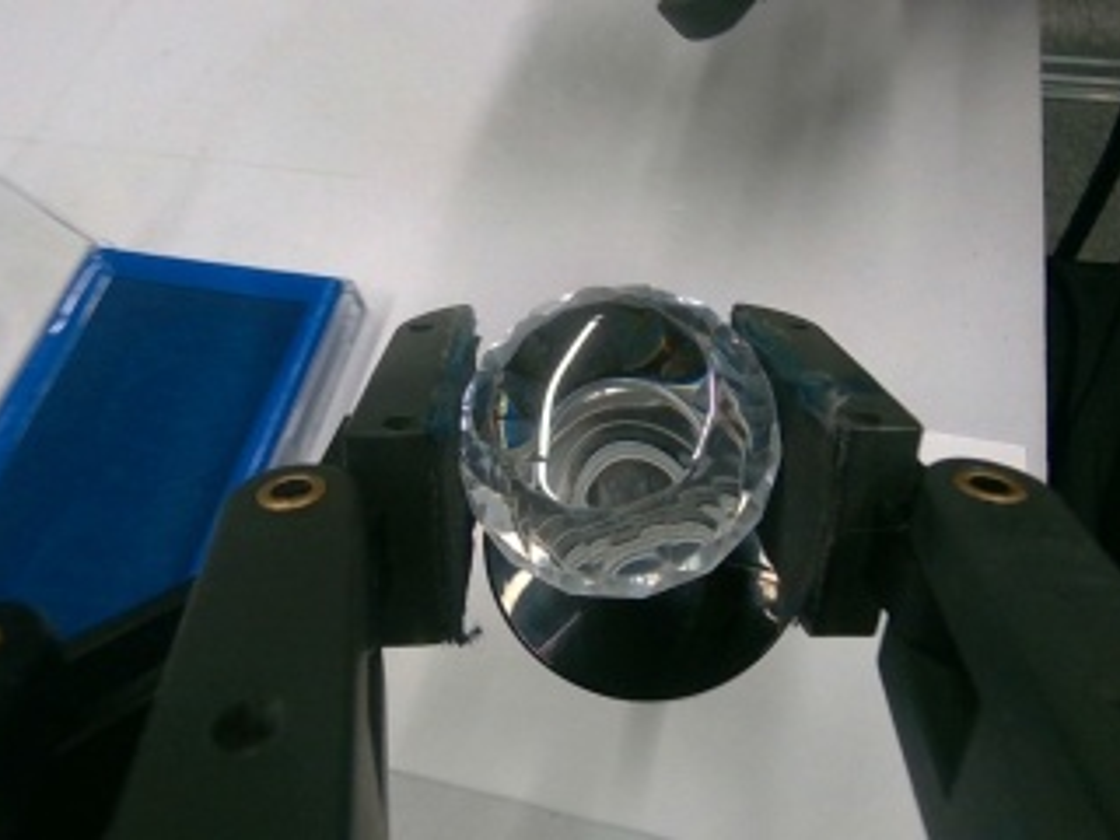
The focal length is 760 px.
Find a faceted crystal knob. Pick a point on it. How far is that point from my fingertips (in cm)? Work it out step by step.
Where the fingertips would meet: pixel (597, 387), depth ≈ 10.8 cm
Faceted crystal knob: pixel (617, 414), depth ≈ 9.0 cm
Ahead = object depth - fingertip depth = 9.0 - 10.8 = -1.8 cm
Right of the fingertips ≈ 0.2 cm
Down from the fingertips ≈ 0.4 cm
Straight-line distance = sqrt(ahead^2 + right^2 + down^2) = sqrt((-1.8)^2 + 0.2^2 + 0.4^2) = 1.9 cm
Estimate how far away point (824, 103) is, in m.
0.24
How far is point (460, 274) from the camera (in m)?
0.23
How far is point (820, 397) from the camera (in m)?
0.09
